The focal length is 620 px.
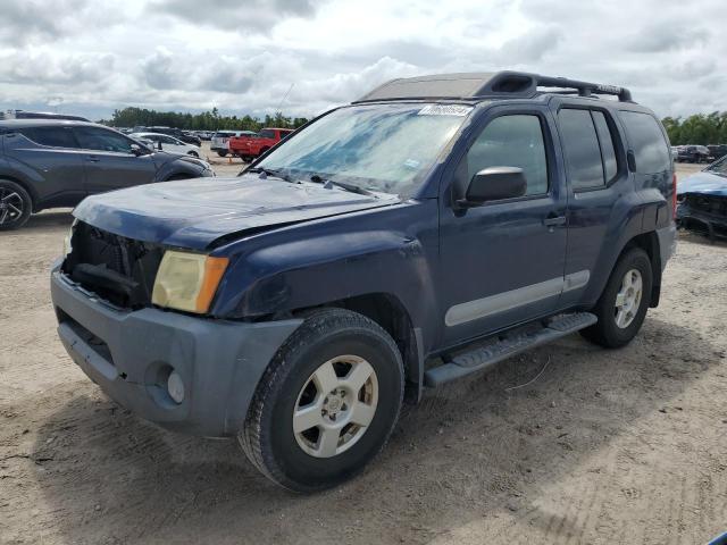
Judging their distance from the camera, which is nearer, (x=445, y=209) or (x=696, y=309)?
(x=445, y=209)

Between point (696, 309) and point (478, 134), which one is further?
point (696, 309)

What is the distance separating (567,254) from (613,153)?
1047mm

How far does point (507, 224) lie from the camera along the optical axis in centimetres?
351

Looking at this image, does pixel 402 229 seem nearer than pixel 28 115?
Yes

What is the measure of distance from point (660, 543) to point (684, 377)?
6.98 ft

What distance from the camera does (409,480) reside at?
302cm

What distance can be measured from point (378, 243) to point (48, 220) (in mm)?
9400

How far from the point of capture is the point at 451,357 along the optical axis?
3.56 meters

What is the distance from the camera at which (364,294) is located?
9.48 feet

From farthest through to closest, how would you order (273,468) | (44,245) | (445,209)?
(44,245)
(445,209)
(273,468)

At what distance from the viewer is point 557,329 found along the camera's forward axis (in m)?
4.09

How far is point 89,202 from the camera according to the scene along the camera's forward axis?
10.8 feet

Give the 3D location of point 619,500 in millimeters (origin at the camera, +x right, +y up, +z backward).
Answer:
(1204, -1070, -2912)

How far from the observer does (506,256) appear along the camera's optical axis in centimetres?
354

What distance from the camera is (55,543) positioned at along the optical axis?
2518 millimetres

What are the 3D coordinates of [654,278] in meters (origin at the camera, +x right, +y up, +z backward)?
(2.42, -0.05, -5.14)

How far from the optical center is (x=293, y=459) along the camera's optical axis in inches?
106

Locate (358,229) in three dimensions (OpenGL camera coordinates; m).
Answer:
(-0.02, 0.20, -2.84)

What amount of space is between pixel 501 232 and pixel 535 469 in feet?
4.19

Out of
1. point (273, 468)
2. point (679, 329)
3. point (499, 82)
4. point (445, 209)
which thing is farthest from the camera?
point (679, 329)

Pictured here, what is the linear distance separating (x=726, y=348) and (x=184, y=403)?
177 inches

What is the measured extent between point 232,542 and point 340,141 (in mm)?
2358
